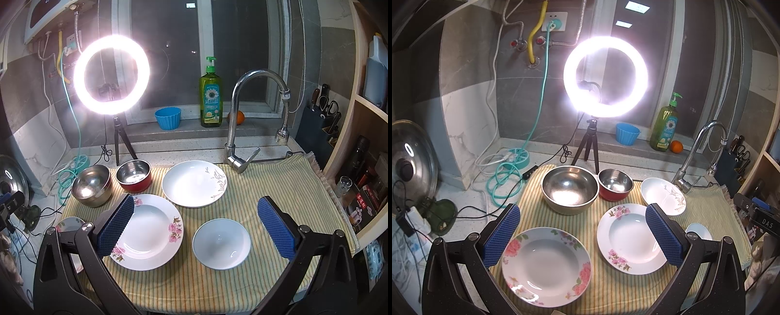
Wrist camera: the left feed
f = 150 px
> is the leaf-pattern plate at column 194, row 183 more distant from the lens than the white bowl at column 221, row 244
yes
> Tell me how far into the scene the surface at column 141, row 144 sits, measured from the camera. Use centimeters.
59.4 cm
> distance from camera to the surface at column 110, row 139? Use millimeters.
587 mm
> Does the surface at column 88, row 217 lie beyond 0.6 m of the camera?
no
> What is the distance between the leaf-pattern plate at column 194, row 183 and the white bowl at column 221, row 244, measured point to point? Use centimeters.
19.7 cm
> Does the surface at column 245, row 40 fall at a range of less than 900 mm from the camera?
yes
